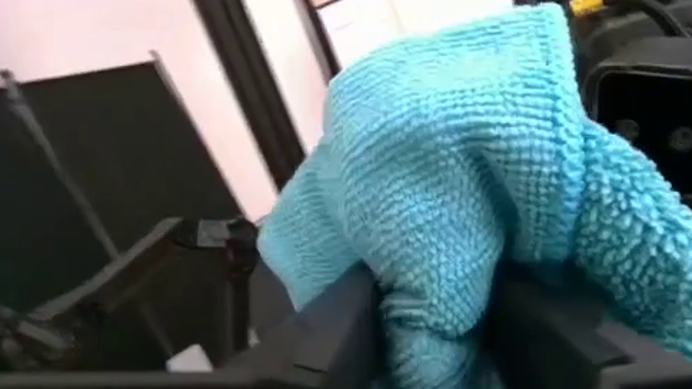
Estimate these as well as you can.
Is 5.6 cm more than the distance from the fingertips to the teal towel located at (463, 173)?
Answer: Yes
